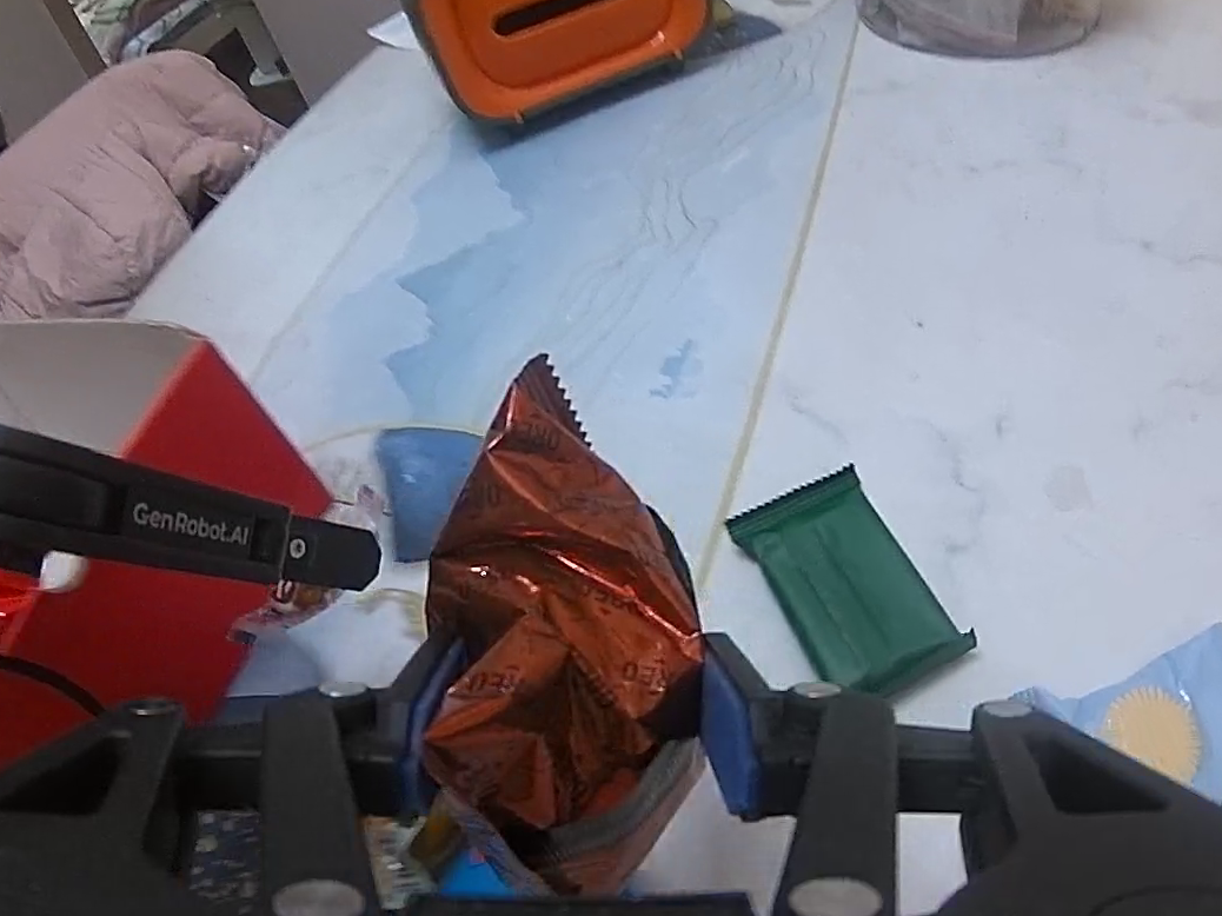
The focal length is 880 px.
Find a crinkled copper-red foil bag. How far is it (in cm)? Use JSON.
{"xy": [563, 593], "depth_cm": 13.5}
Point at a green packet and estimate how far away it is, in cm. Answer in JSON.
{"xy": [870, 621], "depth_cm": 27.1}
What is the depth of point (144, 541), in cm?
14.8
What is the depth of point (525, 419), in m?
0.14
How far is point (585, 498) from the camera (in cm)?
14.2
